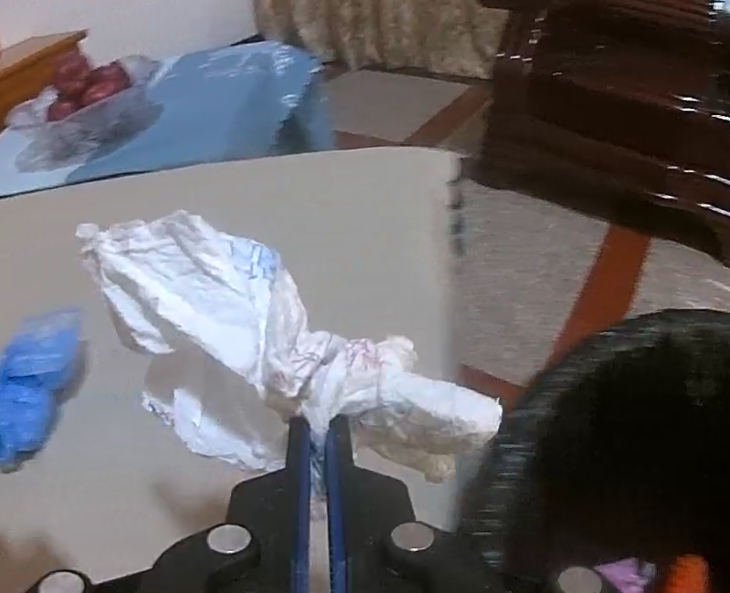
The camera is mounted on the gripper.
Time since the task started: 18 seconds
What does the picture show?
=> It shows my gripper at a crumpled white bag over a pale table, next to a black bin.
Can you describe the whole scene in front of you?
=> My gripper is at a crumpled, twisted white bag above a pale tabletop, with a crumpled blue item lying to the left and a black bin at the lower right. Behind the table, there is a bag of red fruit on a surface with a light blue cover, along with dark, glossy furniture. The floor is pale with reddish-brown stripes.
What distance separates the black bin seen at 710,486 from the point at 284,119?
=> 94cm
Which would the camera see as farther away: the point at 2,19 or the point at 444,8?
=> The point at 444,8
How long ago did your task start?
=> 18 seconds ago
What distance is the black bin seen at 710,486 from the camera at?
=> 36cm
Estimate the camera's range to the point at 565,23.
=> 134cm
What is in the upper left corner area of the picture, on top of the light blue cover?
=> Red fruit in a clear plastic bag
